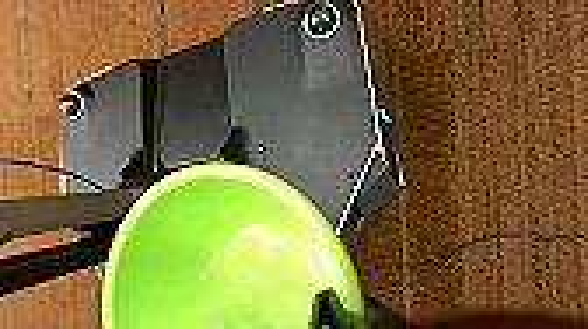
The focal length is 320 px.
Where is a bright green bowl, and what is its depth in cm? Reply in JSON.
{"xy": [229, 253], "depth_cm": 16.9}
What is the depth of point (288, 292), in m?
0.16
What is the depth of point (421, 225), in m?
0.69
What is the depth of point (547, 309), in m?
0.62
